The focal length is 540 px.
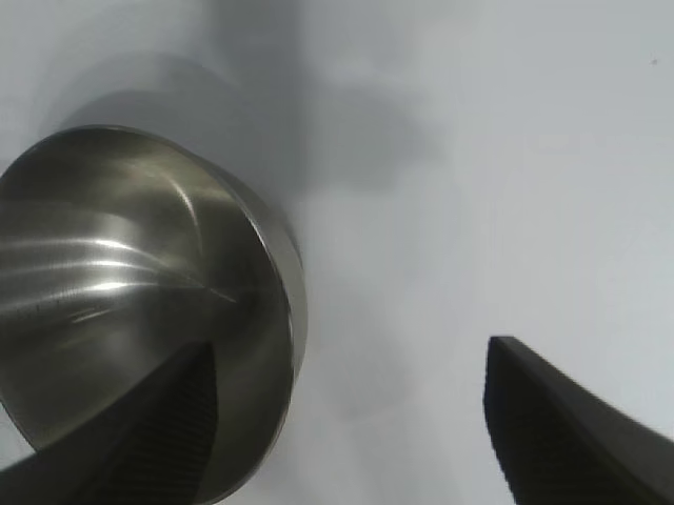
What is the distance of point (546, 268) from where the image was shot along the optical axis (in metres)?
0.297

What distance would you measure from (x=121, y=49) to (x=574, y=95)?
27.6cm

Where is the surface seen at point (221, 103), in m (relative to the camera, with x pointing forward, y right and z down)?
(0.337, -0.074, -0.086)

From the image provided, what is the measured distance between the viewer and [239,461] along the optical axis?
26.9cm

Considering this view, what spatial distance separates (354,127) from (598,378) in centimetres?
19.4

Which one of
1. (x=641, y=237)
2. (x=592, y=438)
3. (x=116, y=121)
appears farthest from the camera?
(x=116, y=121)

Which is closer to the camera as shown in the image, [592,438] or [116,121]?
[592,438]

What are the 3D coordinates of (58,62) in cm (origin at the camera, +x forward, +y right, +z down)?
(36.5, -18.9, -12.0)

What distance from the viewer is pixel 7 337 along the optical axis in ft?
0.960

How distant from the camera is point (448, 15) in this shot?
300mm

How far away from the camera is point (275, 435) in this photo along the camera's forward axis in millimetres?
249

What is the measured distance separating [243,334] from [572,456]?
0.878 feet

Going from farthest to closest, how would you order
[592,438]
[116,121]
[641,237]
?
[116,121] > [641,237] > [592,438]

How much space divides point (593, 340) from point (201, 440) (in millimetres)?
247

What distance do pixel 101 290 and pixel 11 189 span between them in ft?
0.293

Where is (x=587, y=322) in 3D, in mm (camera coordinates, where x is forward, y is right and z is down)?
(294, 133, 44)

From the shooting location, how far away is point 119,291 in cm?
34.1

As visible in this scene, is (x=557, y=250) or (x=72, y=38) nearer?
(x=557, y=250)

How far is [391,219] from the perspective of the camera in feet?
1.041

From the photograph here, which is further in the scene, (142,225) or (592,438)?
(142,225)

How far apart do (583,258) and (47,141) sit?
27.5 cm

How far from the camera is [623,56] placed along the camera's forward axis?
0.281 metres

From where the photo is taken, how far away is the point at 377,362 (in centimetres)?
32.7
